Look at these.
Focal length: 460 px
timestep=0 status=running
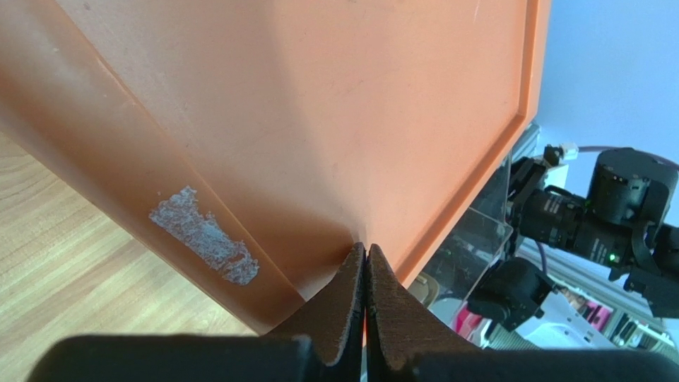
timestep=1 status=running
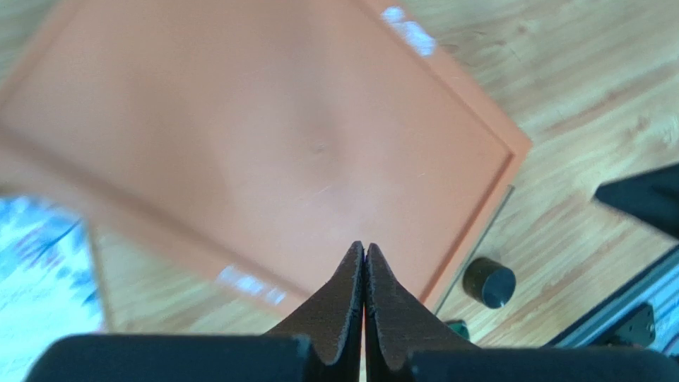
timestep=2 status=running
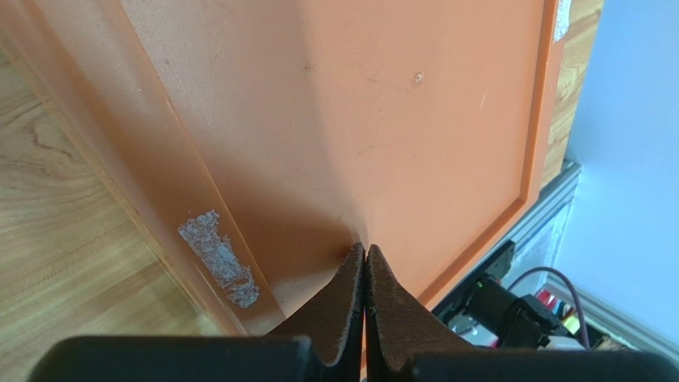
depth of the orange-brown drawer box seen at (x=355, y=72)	11.5 centimetres.
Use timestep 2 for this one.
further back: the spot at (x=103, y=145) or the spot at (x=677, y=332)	The spot at (x=677, y=332).
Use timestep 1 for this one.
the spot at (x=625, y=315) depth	59.2 centimetres.
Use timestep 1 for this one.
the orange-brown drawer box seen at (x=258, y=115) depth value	33.5 centimetres.
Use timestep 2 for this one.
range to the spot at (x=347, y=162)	12.7 centimetres.
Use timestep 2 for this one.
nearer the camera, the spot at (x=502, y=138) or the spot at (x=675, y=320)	The spot at (x=502, y=138).
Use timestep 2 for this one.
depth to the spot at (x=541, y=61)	17.6 centimetres.
